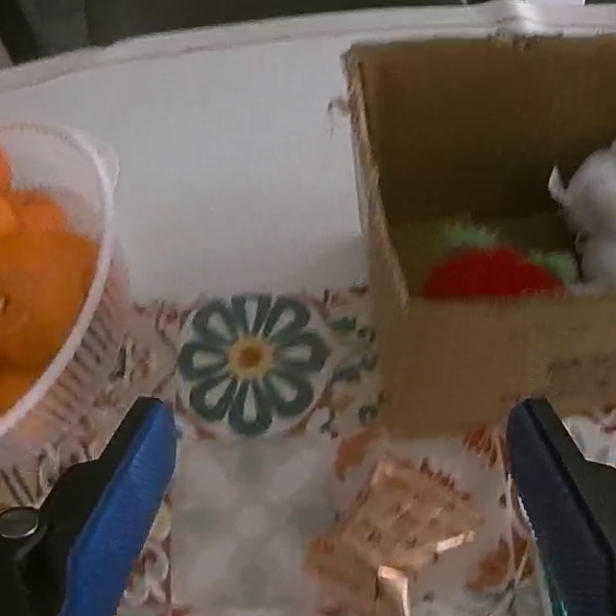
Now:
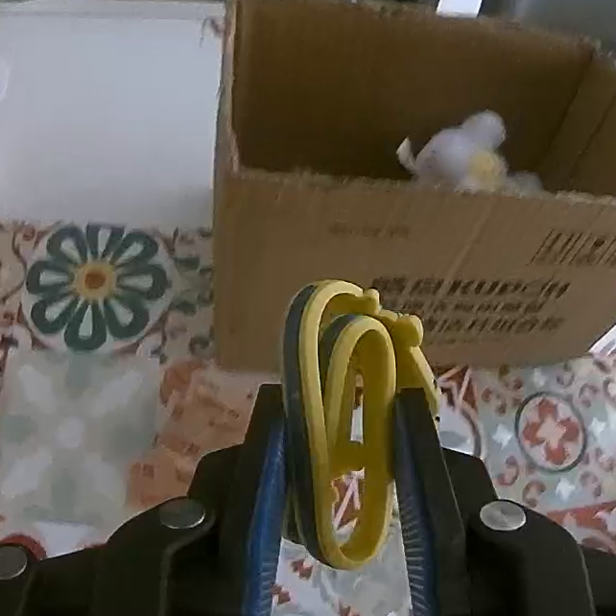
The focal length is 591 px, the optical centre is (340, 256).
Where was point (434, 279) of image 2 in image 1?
[608, 353]
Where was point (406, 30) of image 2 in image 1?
[539, 59]
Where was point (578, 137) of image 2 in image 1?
out of view
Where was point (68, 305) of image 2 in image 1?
[227, 388]
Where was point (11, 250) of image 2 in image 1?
[157, 335]
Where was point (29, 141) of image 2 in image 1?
[151, 209]
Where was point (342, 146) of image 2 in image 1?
[486, 181]
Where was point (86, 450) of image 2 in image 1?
[270, 535]
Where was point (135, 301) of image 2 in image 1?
[297, 375]
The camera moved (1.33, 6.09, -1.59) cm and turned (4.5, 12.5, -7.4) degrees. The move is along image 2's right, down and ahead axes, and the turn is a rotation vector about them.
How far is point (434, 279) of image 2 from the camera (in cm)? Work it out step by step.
In image 1: (608, 353)
Lens distortion: too large to triangulate
Depth ≈ 26.1 cm
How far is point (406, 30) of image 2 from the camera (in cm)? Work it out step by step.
In image 1: (539, 59)
Lens distortion: too large to triangulate
Depth ≈ 31.5 cm
